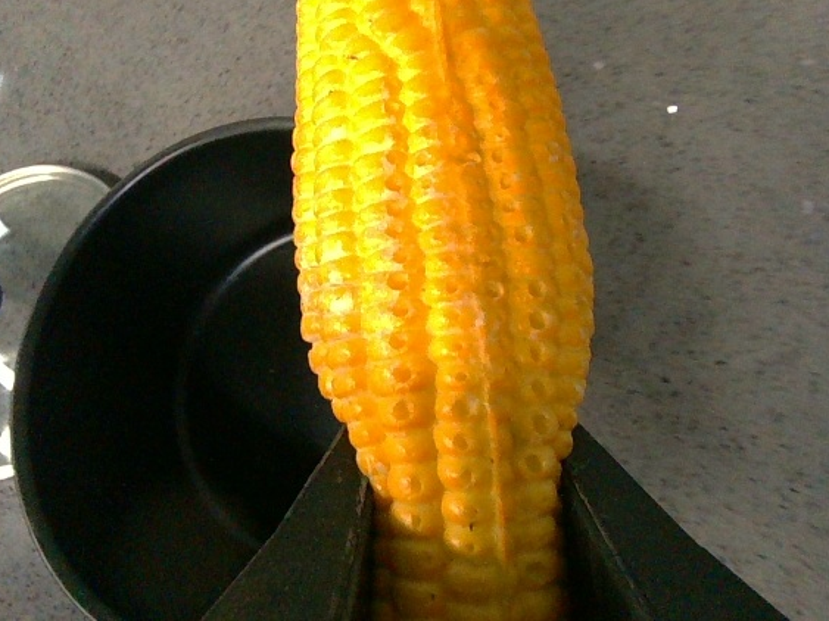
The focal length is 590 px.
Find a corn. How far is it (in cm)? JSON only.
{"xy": [445, 261], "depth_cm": 7.5}
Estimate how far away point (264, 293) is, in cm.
27.4
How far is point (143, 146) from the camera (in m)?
0.32
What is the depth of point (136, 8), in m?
0.35
